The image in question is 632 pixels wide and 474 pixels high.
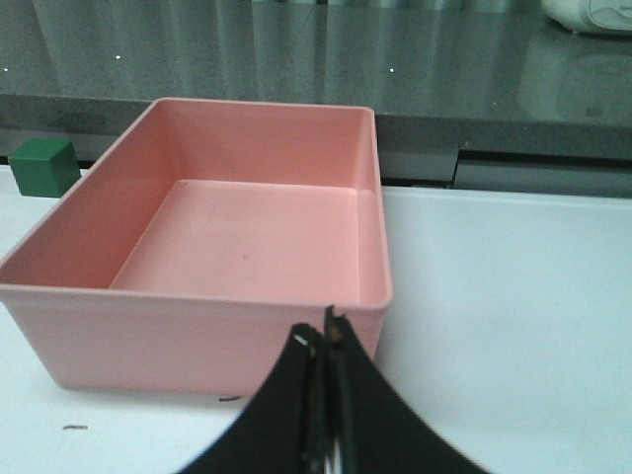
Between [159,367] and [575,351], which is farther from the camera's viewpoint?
[575,351]

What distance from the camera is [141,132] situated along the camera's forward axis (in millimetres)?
491

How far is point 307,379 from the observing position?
8.8 cm

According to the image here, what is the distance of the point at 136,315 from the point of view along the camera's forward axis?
0.291 m

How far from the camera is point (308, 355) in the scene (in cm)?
9.5

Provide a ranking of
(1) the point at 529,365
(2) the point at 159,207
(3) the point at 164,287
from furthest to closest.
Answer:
(2) the point at 159,207 > (3) the point at 164,287 > (1) the point at 529,365

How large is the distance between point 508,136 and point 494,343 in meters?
0.258

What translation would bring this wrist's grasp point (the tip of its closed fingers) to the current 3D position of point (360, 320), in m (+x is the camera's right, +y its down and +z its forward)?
(0.025, 0.023, 0.167)

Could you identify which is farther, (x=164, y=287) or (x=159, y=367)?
(x=164, y=287)

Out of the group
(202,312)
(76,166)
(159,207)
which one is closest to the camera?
(202,312)

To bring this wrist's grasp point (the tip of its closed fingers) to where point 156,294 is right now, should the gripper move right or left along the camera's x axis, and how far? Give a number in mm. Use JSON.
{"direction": "left", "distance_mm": 93}

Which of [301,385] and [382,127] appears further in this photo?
[382,127]

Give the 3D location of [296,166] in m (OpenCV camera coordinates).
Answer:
(-0.019, -0.070, 0.574)

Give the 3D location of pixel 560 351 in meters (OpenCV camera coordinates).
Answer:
(0.197, 0.100, 0.390)

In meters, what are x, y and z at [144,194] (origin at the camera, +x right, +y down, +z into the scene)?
(-0.173, -0.032, 0.501)

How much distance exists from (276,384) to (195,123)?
504 mm

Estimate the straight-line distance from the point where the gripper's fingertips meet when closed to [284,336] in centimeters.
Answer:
18.4

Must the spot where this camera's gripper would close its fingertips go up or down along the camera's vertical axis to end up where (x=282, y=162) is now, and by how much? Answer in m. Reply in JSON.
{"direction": "up", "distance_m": 0.106}

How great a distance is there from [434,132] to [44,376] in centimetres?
44.2

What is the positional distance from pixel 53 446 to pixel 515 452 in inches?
11.67

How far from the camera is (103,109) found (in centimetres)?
56.5

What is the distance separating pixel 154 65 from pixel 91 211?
1.086 ft

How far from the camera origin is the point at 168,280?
440mm

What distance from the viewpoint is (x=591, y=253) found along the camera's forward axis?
497 millimetres

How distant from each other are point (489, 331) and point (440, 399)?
8.6cm

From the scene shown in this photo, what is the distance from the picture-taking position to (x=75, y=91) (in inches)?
22.50

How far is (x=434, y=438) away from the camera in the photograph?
2.71 inches
